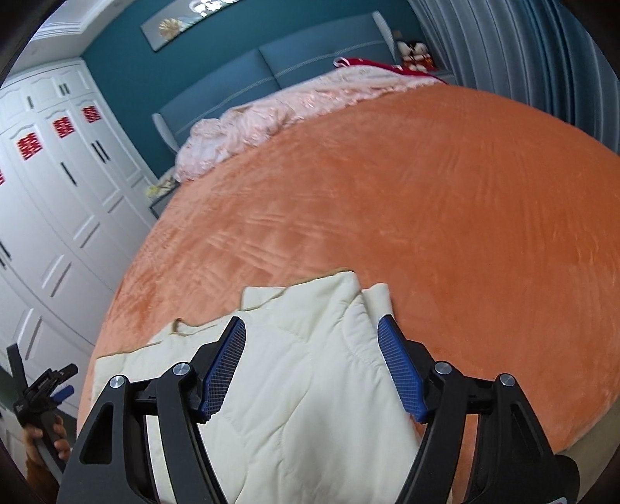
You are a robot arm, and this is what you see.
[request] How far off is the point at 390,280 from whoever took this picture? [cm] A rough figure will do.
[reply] 29 centimeters
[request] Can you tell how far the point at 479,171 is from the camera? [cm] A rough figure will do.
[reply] 35 centimeters
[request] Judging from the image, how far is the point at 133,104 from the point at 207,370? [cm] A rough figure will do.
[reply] 244 centimeters
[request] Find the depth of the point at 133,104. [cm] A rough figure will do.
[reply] 133 centimeters
